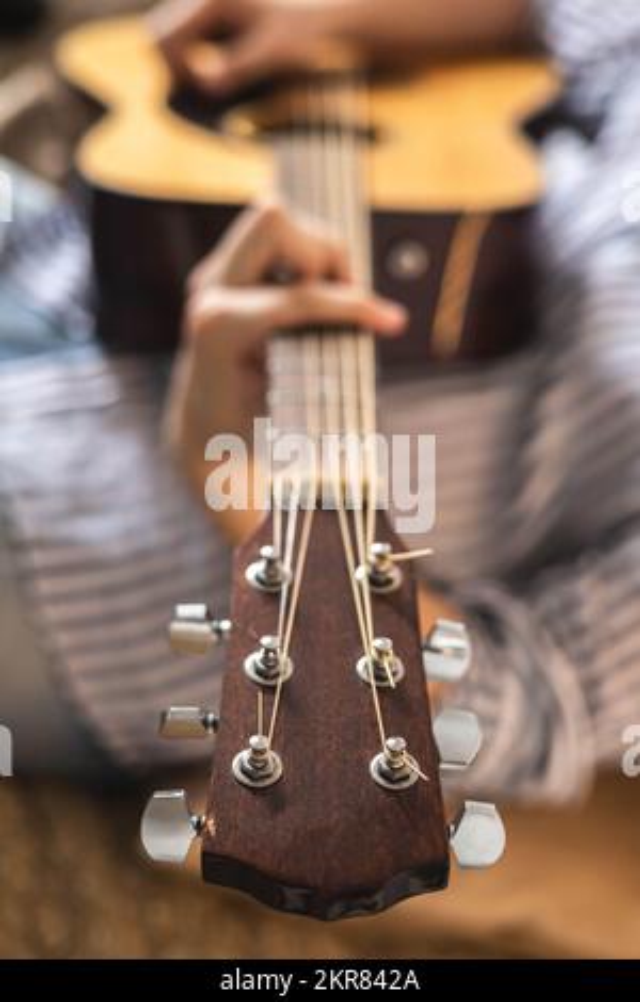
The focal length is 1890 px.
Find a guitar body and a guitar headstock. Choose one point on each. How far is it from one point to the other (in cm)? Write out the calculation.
Guitar body: at (225, 167), depth ≈ 108.3 cm
Guitar headstock: at (327, 736), depth ≈ 67.8 cm
Offset across the image ≈ 28.2 cm
Depth offset = 108.3 - 67.8 = 40.5 cm
Total distance = √(offset across the image² + depth offset²) = √(28.2² + 40.5²) = 49.4 cm
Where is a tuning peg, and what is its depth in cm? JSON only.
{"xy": [169, 826], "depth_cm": 66.1}
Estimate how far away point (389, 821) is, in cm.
65.4
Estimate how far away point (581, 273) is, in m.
1.072
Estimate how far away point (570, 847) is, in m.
1.116
